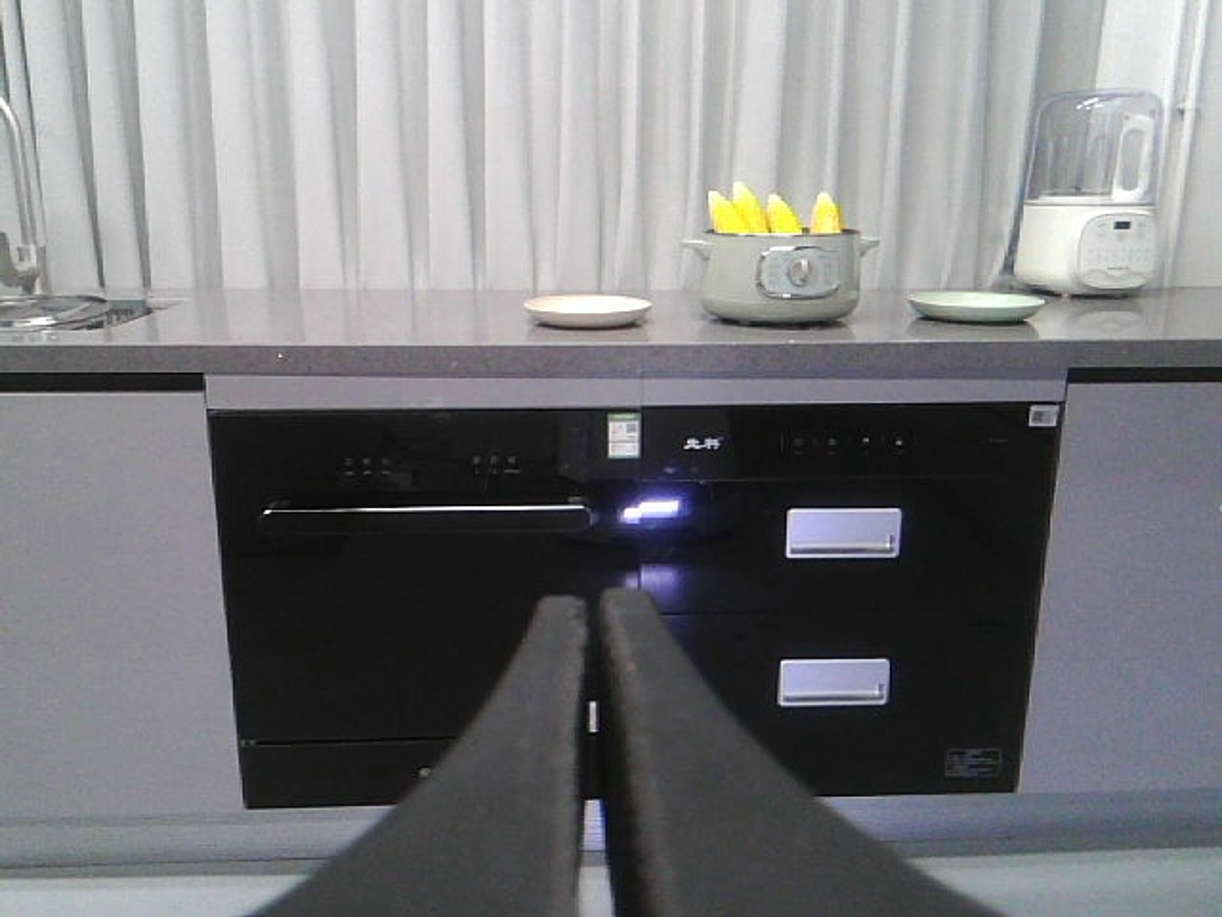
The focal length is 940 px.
> Longest visible extent of the white blender at pixel x=1089, y=230? Don't use digits.
Thirty-six centimetres
